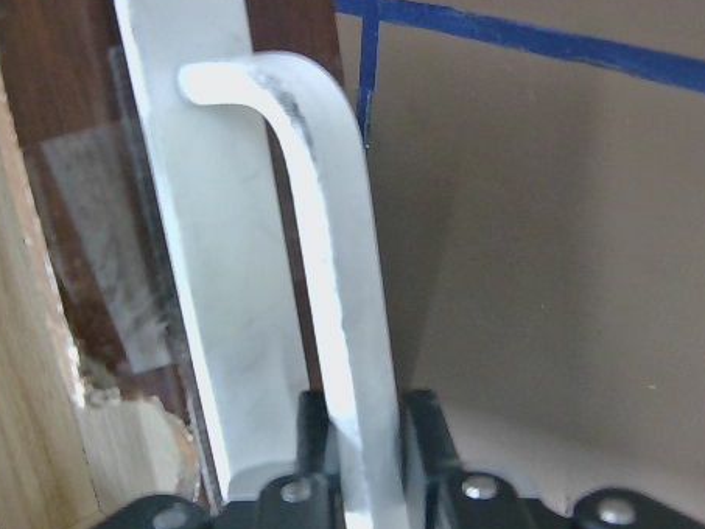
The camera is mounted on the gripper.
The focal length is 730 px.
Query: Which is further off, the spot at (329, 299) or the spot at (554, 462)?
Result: spot at (554, 462)
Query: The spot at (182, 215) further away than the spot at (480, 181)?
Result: No
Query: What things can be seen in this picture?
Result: handle, flat plate, blue tape, brown panel, wood, clear tape, gripper fingers
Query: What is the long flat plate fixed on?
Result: a dark brown wooden surface
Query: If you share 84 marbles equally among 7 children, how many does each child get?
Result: Each child gets 12 marbles.
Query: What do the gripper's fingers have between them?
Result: a pale metal handle
